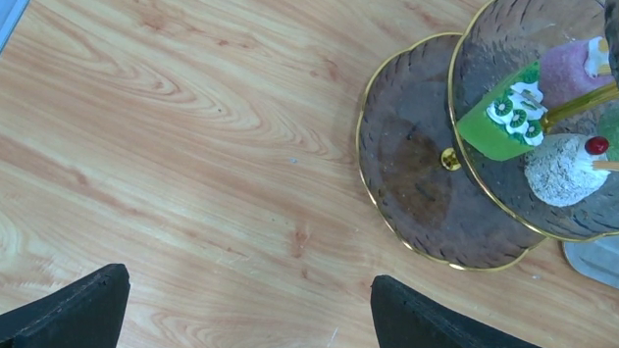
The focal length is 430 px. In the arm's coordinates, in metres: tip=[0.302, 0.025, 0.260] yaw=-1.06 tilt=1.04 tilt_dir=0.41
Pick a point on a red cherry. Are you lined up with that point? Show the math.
Red cherry: at (596, 145)
Going straight down, the gripper lands at: (206, 289)
Gap right in the image ~ 0.249 m
Gap up in the image ~ 0.099 m
Image right, in the arm's axes = (cos(yaw), sin(yaw)) = (cos(-1.06), sin(-1.06)) = (0.489, -0.872)
Image up, in the arm's axes = (-sin(yaw), cos(yaw)) = (0.872, 0.489)
Move = gap right * image right + gap up * image up = 0.249 * (0.489, -0.872) + 0.099 * (0.872, 0.489) = (0.208, -0.169) m
Goal = tip + move = (0.302, 0.025) + (0.208, -0.169) = (0.510, -0.144) m
Distance to move = sqrt(0.208**2 + (-0.169)**2) = 0.268 m
Lined up (within 0.02 m)? 0.268 >= 0.02, so no
